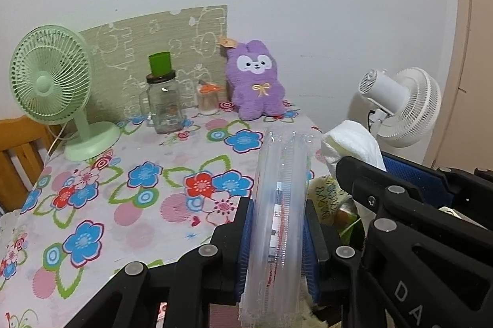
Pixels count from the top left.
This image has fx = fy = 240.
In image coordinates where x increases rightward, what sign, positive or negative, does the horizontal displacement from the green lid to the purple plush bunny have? positive
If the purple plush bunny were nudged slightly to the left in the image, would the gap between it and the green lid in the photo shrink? yes
